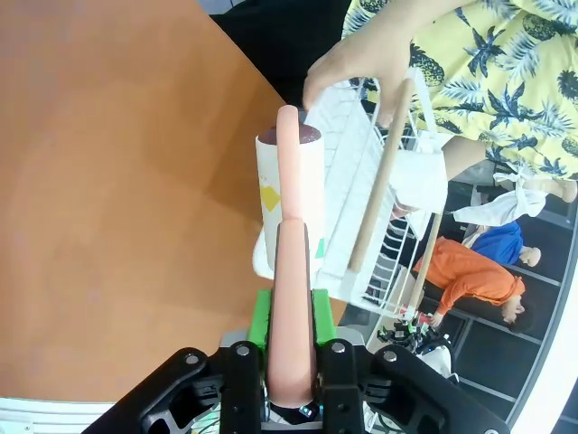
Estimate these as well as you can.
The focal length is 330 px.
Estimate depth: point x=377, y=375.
3.8 inches.
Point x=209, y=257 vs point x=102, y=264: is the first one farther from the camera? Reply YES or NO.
YES.
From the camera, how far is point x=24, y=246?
11.1 inches.
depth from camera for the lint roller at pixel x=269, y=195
7.8 inches.
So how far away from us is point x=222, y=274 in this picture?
22.1 inches.
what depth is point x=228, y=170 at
20.0 inches.
